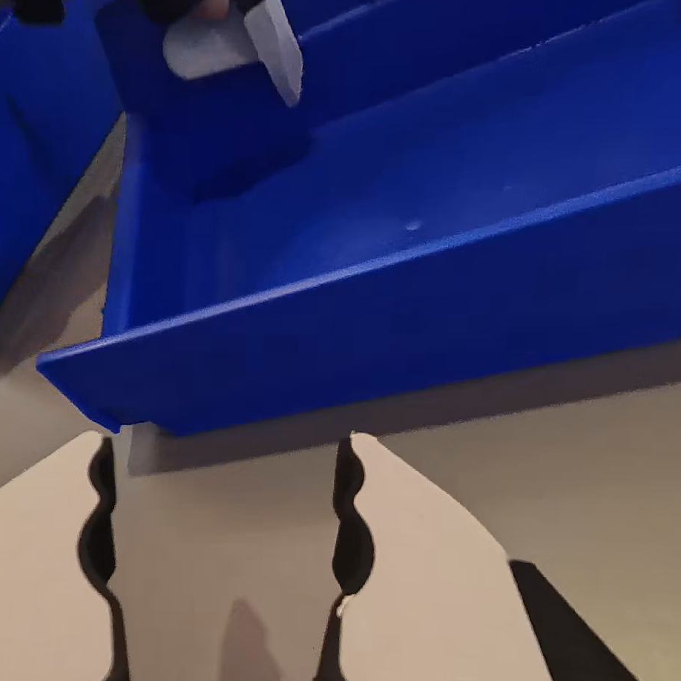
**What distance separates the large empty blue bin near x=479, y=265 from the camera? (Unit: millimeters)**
Roughly 198mm.

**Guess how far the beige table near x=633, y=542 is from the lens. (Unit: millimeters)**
222mm, roughly.

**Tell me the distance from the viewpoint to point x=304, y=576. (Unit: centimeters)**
About 24.3cm from the camera.

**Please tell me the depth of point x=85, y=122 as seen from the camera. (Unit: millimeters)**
Close to 464mm.

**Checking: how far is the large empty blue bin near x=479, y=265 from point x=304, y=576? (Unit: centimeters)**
My estimate is 13.9cm.

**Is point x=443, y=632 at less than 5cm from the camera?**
No

